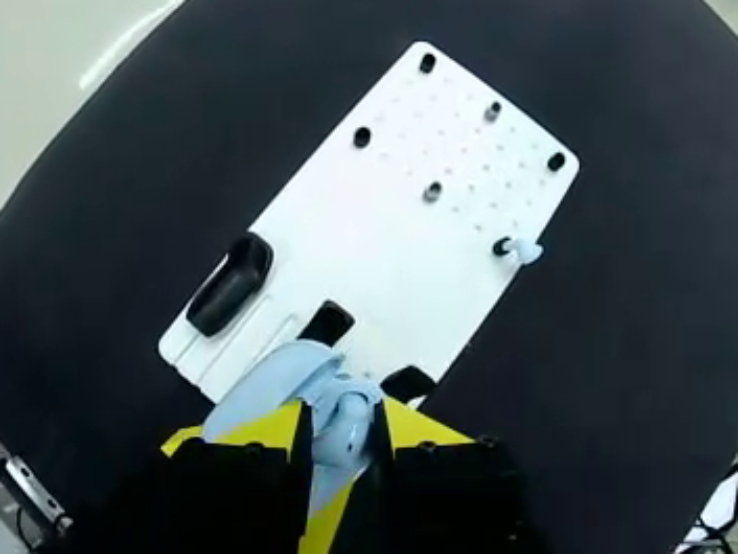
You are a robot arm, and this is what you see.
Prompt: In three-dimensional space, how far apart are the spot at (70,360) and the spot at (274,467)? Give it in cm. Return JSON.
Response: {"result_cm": 26.9}

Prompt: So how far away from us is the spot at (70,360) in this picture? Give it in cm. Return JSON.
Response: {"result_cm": 26.3}

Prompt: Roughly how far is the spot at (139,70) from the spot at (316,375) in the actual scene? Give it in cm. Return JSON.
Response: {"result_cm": 31.2}

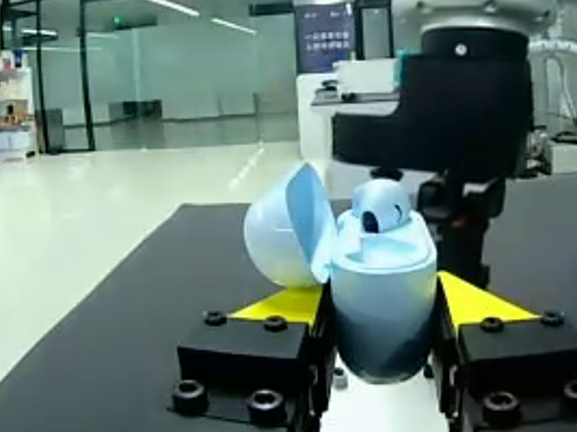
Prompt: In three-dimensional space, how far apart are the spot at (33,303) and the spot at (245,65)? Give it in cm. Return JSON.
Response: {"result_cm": 375.4}

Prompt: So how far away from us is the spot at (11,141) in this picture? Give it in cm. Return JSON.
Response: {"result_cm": 502.5}

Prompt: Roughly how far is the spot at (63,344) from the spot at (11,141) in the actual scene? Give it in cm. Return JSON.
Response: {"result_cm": 581.3}

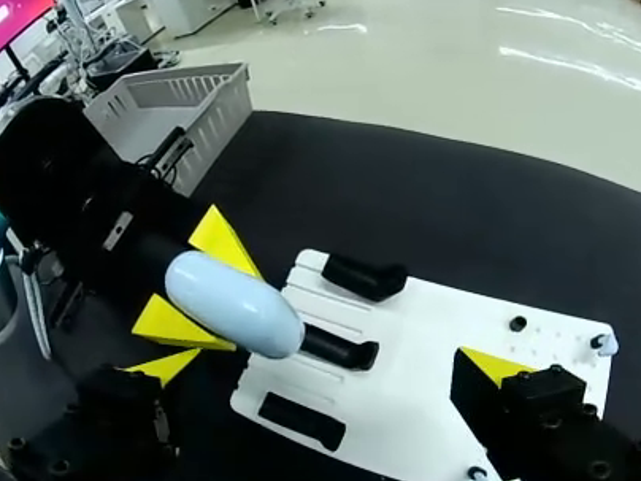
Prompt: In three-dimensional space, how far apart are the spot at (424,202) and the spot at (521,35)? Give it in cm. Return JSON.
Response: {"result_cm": 254.9}

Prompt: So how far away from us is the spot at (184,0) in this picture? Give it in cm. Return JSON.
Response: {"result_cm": 270.7}

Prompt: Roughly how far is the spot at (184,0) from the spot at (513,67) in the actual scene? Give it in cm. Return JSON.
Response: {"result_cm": 324.2}

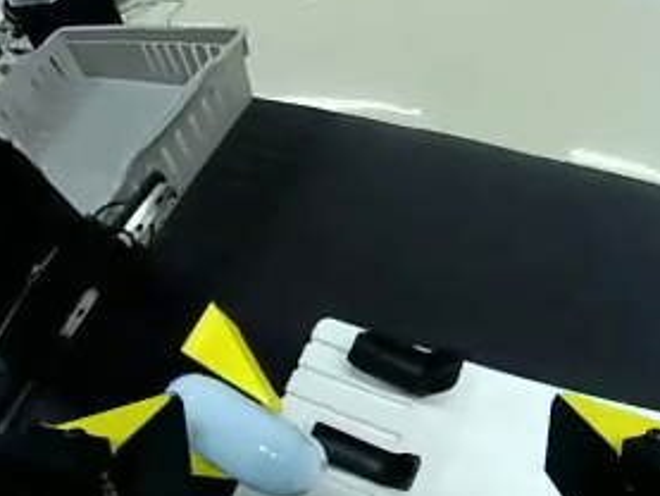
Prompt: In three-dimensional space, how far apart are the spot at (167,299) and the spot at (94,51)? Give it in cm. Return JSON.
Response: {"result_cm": 38.4}

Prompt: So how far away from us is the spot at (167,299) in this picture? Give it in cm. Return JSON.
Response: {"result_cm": 37.2}

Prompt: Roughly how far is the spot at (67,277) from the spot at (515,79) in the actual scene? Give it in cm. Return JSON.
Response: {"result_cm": 163.2}

